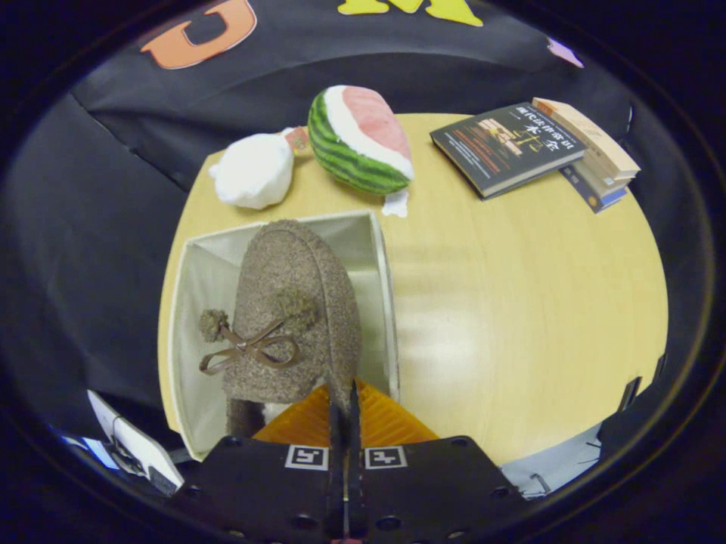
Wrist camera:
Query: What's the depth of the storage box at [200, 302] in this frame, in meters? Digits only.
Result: 0.217
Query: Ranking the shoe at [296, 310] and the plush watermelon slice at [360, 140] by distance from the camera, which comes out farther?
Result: plush watermelon slice
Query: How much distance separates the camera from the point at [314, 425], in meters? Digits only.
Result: 0.085
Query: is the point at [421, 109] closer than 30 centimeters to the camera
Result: No.
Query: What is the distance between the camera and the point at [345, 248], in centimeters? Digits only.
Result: 24.9
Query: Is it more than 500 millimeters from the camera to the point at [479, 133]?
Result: No.
